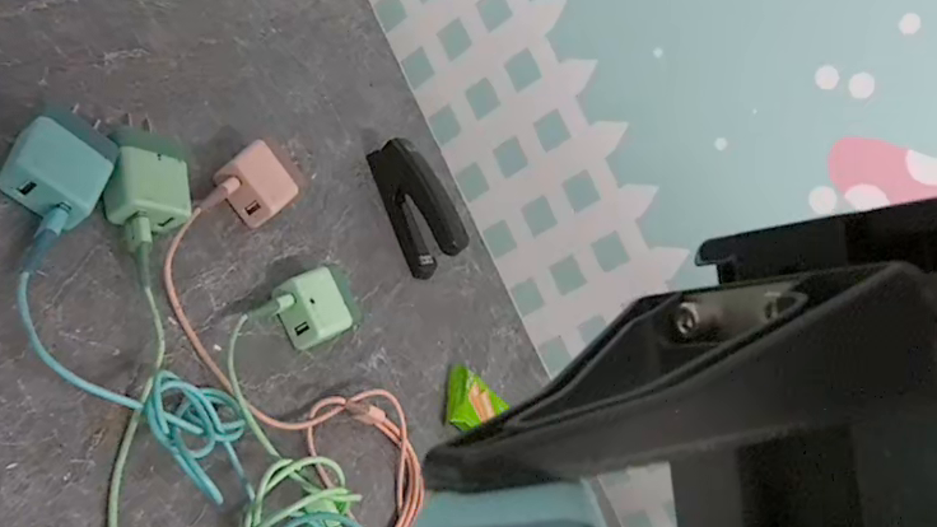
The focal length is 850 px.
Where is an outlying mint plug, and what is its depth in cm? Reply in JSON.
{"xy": [311, 311], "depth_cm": 52.4}
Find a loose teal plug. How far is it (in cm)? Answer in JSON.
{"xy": [50, 164], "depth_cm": 41.1}
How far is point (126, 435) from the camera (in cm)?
40.9
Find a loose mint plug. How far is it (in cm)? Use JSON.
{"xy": [145, 177], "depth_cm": 45.4}
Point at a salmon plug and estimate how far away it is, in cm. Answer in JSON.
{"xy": [260, 183], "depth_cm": 53.2}
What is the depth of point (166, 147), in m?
0.48
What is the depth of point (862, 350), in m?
0.13
